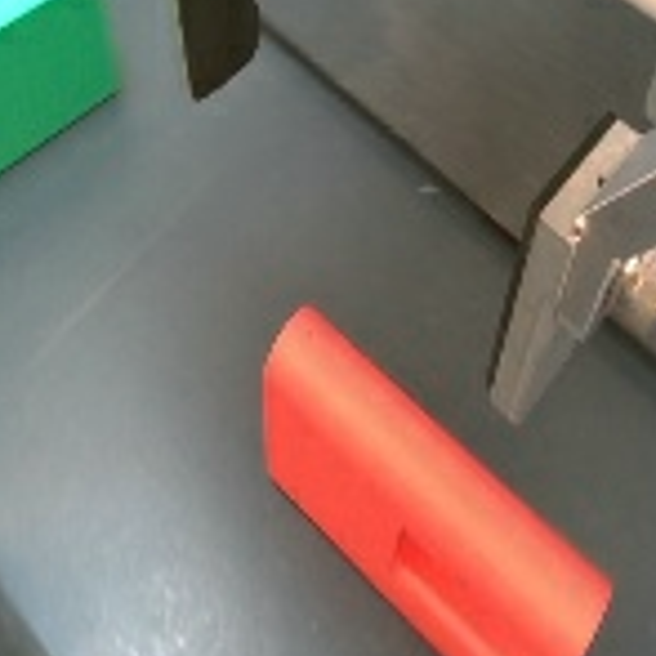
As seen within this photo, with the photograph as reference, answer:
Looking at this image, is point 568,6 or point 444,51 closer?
point 568,6

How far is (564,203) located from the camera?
0.105m

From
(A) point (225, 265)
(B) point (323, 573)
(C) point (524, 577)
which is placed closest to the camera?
(C) point (524, 577)

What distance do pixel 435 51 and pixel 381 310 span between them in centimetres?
8.8

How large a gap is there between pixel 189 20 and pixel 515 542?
0.120 m

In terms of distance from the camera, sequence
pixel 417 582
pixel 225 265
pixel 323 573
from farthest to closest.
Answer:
1. pixel 225 265
2. pixel 323 573
3. pixel 417 582

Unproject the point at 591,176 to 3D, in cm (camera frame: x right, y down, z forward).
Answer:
(4.0, -1.7, 10.7)

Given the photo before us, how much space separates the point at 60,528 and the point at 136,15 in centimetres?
20.1

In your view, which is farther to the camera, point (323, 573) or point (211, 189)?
point (211, 189)

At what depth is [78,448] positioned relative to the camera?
0.248 metres

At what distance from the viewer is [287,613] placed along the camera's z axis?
0.228m

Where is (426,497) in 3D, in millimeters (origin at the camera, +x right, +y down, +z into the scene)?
(26, 33, 182)

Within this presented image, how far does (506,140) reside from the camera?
28.6 cm

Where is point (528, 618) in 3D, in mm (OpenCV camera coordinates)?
(50, 54, 172)

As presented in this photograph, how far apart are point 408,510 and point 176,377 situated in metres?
0.112

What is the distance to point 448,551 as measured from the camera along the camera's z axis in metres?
0.181

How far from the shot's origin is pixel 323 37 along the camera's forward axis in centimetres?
32.1

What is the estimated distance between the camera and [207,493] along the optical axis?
24.4cm

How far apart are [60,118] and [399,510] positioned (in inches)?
8.27

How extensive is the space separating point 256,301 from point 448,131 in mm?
99

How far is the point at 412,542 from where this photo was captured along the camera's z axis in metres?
0.206

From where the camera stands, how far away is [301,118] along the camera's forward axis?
0.321m

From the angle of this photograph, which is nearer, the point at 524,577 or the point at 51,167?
the point at 524,577
